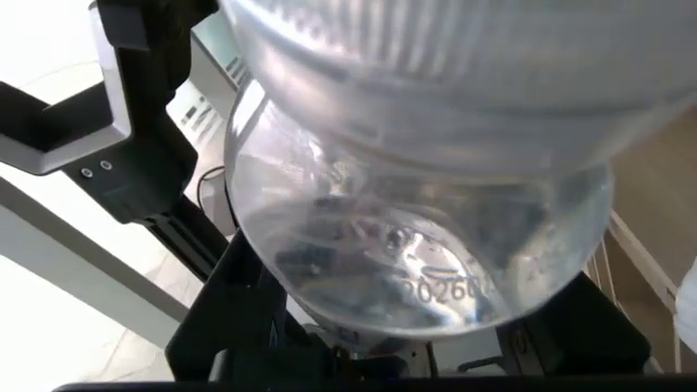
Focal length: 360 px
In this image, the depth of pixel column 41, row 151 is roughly 0.258m.
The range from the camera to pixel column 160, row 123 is 0.255m.
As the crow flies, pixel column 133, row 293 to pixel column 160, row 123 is 1.502m.
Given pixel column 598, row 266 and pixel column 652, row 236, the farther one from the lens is pixel column 598, row 266.
